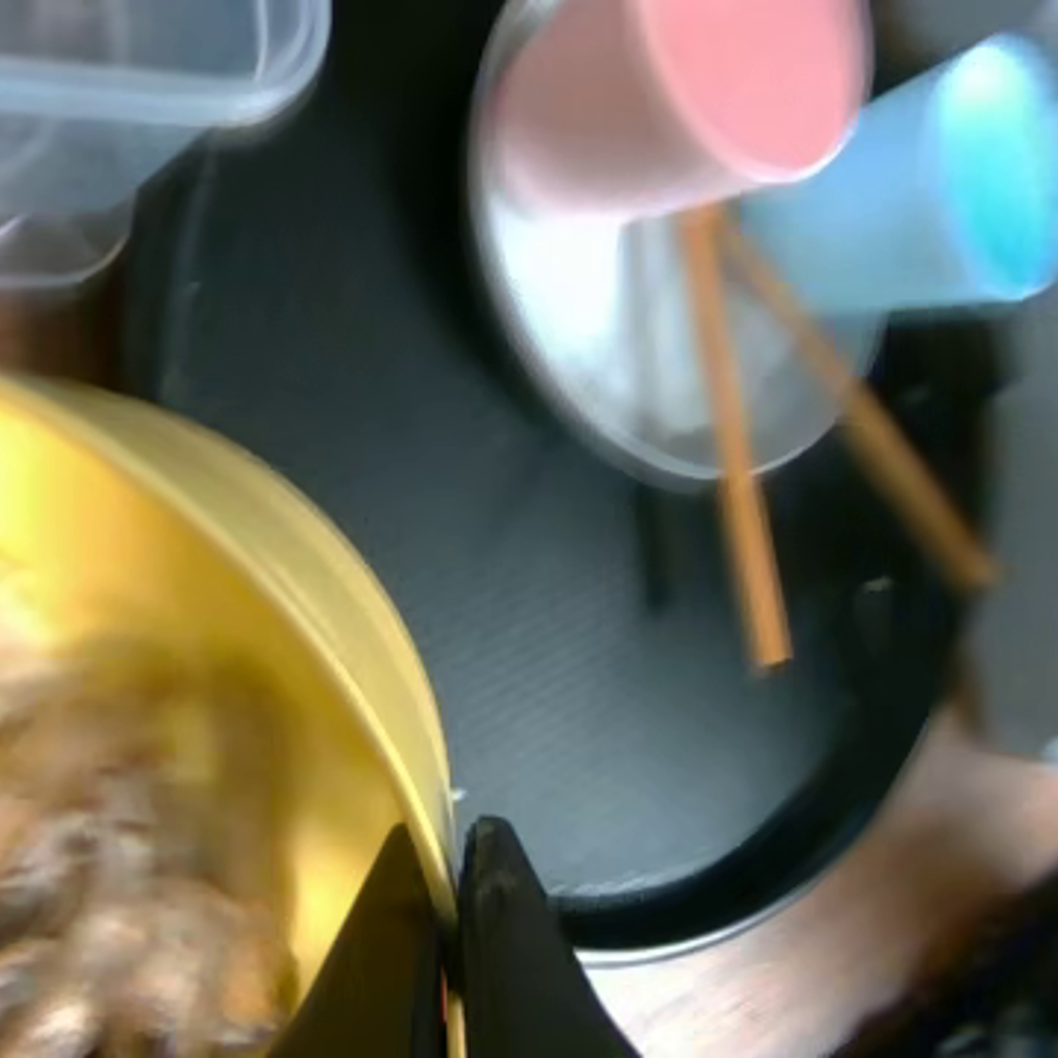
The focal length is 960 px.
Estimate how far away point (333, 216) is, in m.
0.268
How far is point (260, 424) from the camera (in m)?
0.255
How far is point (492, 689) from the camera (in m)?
0.295
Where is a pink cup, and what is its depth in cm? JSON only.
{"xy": [677, 104], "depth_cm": 21.7}
